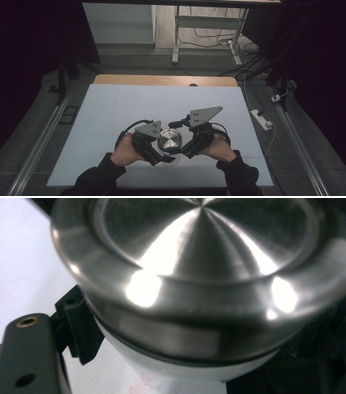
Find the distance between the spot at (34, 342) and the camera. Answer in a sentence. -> The distance from the camera to the spot at (34, 342) is 0.060m.
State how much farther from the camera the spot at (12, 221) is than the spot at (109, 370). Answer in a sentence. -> From the viewpoint, the spot at (12, 221) is farther than the spot at (109, 370) by approximately 0.140m.
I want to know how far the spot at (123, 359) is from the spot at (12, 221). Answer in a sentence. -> Between the spot at (123, 359) and the spot at (12, 221), the distance is 0.371m.
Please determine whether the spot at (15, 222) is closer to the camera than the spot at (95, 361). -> No
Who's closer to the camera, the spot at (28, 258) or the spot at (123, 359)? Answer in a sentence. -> Of the spot at (28, 258) and the spot at (123, 359), the camera is closer to the spot at (123, 359).
